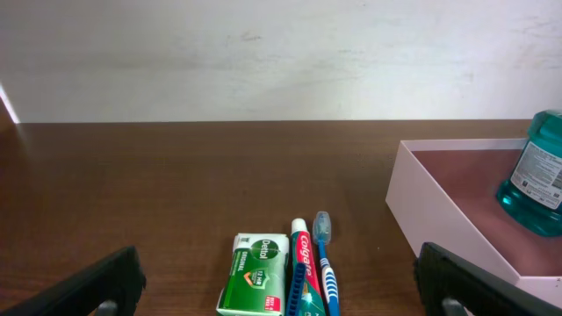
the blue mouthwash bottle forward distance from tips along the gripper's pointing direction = 207 mm.
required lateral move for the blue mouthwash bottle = Right.
